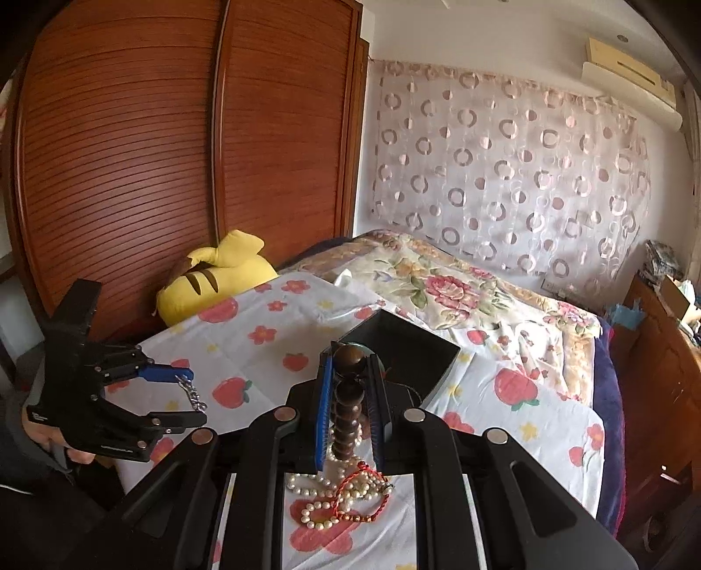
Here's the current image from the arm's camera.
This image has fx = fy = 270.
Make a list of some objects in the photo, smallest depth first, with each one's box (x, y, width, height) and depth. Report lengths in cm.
white pearl necklace: [286, 426, 106, 104]; 21.0 cm
red braided bracelet: [332, 461, 57, 61]; 22.0 cm
black box: [339, 310, 121, 91]; 36.3 cm
floral blanket: [106, 272, 498, 298]; 36.9 cm
yellow plush toy: [156, 230, 121, 96]; 71.3 cm
floral blanket: [290, 230, 310, 176]; 83.3 cm
patterned curtain: [371, 61, 279, 240]; 154.7 cm

